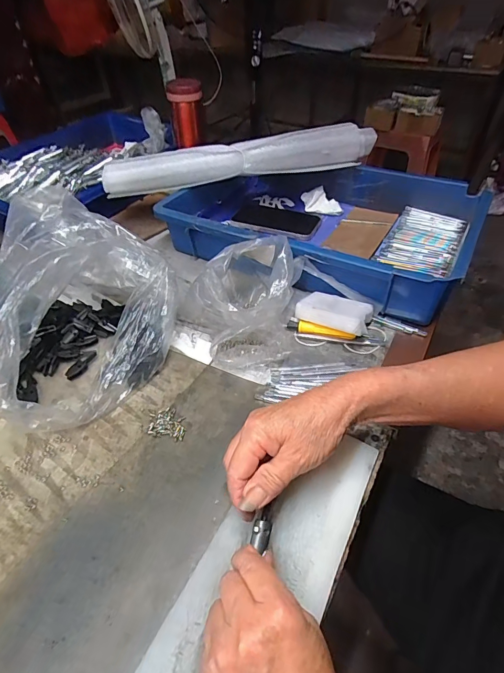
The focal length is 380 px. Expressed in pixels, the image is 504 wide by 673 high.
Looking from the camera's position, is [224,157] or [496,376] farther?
[224,157]

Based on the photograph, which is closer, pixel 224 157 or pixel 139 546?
pixel 139 546

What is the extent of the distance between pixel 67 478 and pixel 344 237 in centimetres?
50.3

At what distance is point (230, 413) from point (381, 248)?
0.357m

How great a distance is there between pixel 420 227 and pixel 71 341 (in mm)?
538

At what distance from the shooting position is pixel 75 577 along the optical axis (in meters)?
0.293

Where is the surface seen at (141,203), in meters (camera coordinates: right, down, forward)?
(-0.204, -0.245, 0.707)

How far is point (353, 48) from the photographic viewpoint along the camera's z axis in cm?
145.4

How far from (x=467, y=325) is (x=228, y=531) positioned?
4.295 feet

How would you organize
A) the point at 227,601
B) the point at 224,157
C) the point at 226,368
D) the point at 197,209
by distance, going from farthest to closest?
1. the point at 197,209
2. the point at 224,157
3. the point at 226,368
4. the point at 227,601

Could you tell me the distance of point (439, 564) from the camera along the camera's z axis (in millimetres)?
369

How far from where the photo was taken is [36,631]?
0.269 meters

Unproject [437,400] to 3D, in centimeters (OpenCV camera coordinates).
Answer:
(14.5, 5.0, 29.9)

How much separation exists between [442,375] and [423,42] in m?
1.598

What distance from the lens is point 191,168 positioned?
0.572 metres

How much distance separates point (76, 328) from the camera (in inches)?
18.21

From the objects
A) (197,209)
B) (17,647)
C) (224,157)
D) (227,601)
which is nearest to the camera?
(227,601)

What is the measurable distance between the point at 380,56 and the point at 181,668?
71.67 inches

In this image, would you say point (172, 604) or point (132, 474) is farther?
point (132, 474)

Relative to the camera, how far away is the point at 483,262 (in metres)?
1.500

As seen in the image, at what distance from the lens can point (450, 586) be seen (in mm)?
352

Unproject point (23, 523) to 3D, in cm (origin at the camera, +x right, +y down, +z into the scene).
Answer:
(-19.2, 15.7, 32.2)

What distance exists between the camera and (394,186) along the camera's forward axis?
615mm
